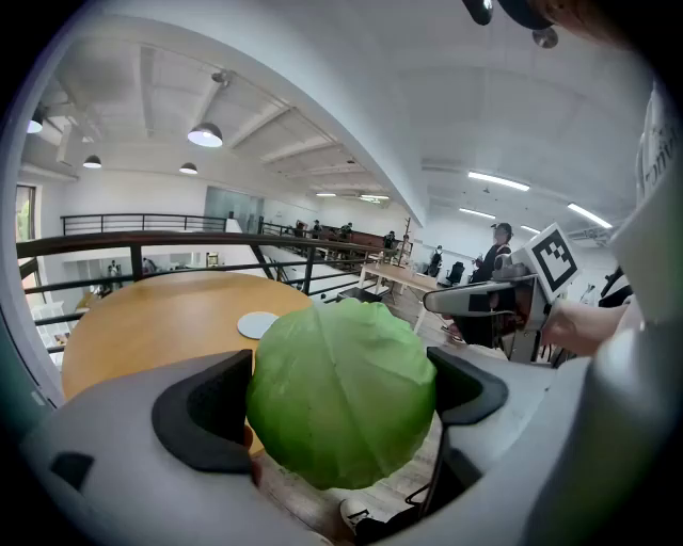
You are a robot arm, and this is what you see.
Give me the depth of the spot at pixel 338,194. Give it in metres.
Approximately 6.774 metres.

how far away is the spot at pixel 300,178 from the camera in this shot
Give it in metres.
That's 6.836 metres.

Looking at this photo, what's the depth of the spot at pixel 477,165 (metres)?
The depth is 2.751 metres.

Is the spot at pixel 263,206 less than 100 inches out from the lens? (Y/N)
N

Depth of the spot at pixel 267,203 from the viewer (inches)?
Roughly 269.5 inches.

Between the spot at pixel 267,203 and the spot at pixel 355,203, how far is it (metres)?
Close to 4.141 metres.

